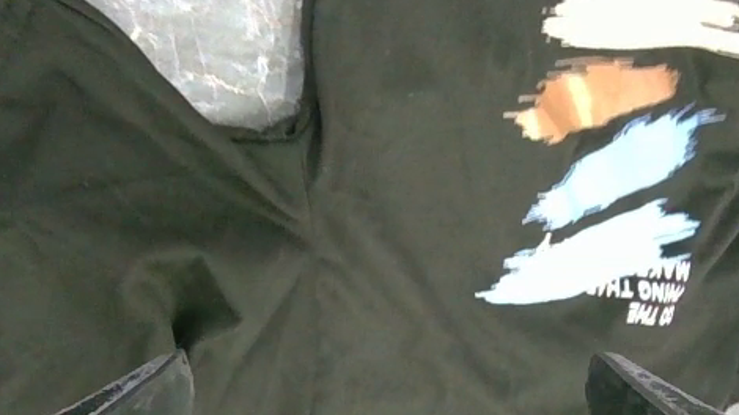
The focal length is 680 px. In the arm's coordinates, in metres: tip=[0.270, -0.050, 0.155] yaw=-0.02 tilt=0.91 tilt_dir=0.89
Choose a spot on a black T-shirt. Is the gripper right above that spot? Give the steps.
Black T-shirt: at (348, 219)
Spot straight below the gripper: (174, 277)
Gap right in the image ~ 0.087 m
Gap up in the image ~ 0.013 m
Image right, in the arm's axes = (cos(yaw), sin(yaw)) = (cos(-0.02), sin(-0.02)) = (1.000, -0.020)
Image up, in the arm's axes = (-sin(yaw), cos(yaw)) = (0.020, 1.000)
Move = gap right * image right + gap up * image up = 0.087 * (1.000, -0.020) + 0.013 * (0.020, 1.000) = (0.087, 0.011) m
New position = tip + move = (0.270, -0.050) + (0.087, 0.011) = (0.357, -0.039) m
Length of the move = sqrt(0.087**2 + 0.011**2) = 0.088 m
Lined up (within 0.02 m)? 0.088 >= 0.02, so no
